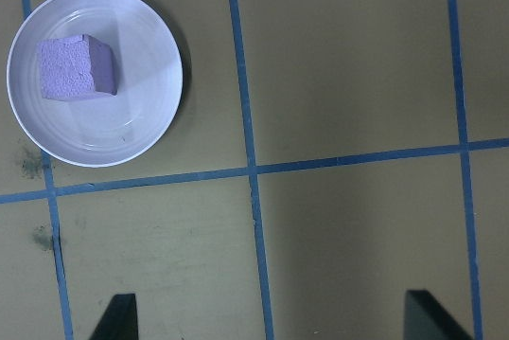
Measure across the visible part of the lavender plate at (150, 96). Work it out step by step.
Physical span ≈ 19.9 cm
Opposite edges: (7, 77), (183, 77)
Span in the image = 183 - 7 = 176 px
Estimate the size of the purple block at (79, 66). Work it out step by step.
Physical span ≈ 8.1 cm
Opposite edges: (38, 73), (113, 62)
Span in the image = √((113 - 38)² + (73 - 62)²) = 76 px
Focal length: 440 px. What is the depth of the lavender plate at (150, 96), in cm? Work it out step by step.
Distance = focal length · physical span / span in the image = 440 · 19.9 / 176 = 49.8 cm
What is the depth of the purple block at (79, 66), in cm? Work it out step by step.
Distance = focal length · physical span / span in the image = 440 · 8.1 / 76 = 46.9 cm
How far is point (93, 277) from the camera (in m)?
0.52
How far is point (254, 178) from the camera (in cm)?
50.8
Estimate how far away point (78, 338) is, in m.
0.53
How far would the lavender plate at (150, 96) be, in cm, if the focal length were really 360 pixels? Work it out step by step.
Distance = focal length · physical span / span in the image = 360 · 19.9 / 176 = 40.7 cm
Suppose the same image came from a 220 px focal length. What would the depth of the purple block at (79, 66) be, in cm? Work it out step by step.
Distance = focal length · physical span / span in the image = 220 · 8.1 / 76 = 23.4 cm
